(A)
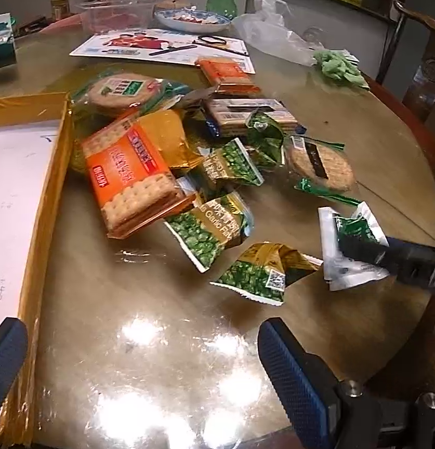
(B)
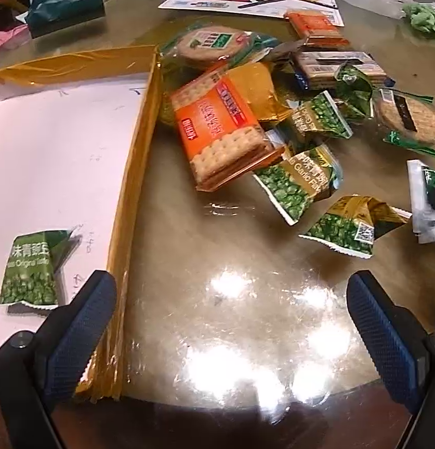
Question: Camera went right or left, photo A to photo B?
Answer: left

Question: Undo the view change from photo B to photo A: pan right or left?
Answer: left

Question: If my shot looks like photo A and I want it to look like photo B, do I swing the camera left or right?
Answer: left

